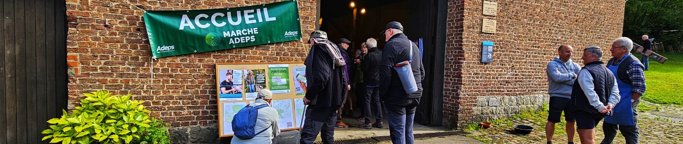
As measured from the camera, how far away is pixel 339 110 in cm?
611

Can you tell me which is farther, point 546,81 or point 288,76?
point 546,81

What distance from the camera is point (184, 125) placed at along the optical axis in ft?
15.9

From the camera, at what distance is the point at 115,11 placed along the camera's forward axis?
14.3 feet

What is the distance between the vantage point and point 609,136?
15.2 feet

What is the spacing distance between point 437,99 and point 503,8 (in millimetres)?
1980

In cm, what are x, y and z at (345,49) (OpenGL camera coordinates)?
(6, 36, -641)

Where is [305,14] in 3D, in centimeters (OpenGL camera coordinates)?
(-48, 77, -533)

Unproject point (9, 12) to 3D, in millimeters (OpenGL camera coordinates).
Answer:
(-3476, 624, -4149)

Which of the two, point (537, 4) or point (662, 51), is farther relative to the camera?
point (662, 51)

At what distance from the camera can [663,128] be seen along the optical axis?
22.6ft

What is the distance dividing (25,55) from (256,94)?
97.6 inches

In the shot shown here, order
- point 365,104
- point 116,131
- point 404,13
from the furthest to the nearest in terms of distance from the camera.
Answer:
1. point 404,13
2. point 365,104
3. point 116,131

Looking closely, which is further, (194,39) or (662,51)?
(662,51)

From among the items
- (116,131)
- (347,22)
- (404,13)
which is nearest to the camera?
(116,131)

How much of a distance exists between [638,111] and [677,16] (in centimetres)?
2838

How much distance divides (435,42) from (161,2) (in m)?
4.50

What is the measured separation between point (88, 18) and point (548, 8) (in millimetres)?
7373

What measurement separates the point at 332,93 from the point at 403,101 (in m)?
0.80

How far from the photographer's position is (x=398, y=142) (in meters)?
4.16

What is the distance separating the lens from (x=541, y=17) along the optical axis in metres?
7.40

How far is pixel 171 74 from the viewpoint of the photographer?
469cm

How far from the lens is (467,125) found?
6.91 m
